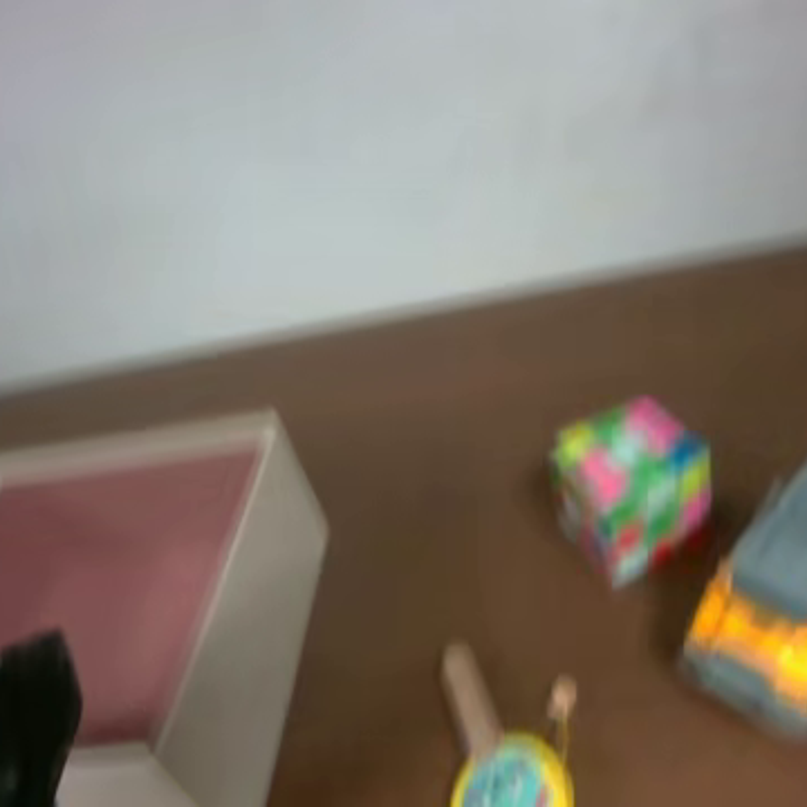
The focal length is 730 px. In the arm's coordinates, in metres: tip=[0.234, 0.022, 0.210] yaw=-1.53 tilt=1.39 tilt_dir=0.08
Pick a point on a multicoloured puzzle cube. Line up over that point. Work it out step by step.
Multicoloured puzzle cube: at (628, 460)
Spot straight below the gripper: below the picture
Gap right in the picture ~ 0.062 m
Gap up in the picture ~ 0.218 m
Picture right, in the arm's axes = (cos(yaw), sin(yaw)) = (cos(-1.53), sin(-1.53)) = (0.041, -0.999)
Picture up, in the arm's axes = (-sin(yaw), cos(yaw)) = (0.999, 0.041)
Move = gap right * picture right + gap up * picture up = 0.062 * (0.041, -0.999) + 0.218 * (0.999, 0.041) = (0.220, -0.053) m
New position = tip + move = (0.234, 0.022) + (0.220, -0.053) = (0.454, -0.031) m
Distance to move = sqrt(0.220**2 + (-0.053)**2) = 0.226 m
Lined up to begin with (within 0.02 m)? 0.226 >= 0.02, so no
